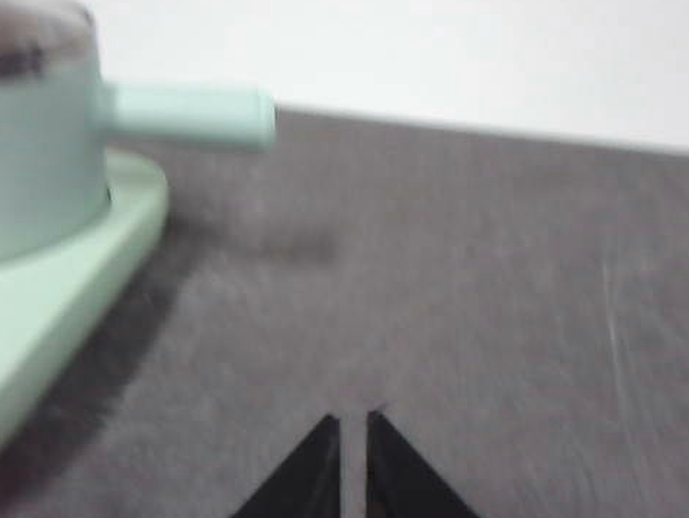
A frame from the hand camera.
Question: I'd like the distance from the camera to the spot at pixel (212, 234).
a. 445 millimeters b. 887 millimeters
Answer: a

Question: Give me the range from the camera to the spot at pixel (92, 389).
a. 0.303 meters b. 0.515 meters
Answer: a

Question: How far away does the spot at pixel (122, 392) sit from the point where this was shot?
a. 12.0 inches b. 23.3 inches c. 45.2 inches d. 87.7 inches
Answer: a

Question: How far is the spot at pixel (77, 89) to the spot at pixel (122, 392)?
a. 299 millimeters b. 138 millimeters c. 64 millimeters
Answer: b

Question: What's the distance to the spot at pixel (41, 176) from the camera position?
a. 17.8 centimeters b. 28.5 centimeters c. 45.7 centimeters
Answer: b

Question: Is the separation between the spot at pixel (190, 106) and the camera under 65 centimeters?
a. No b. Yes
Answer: b

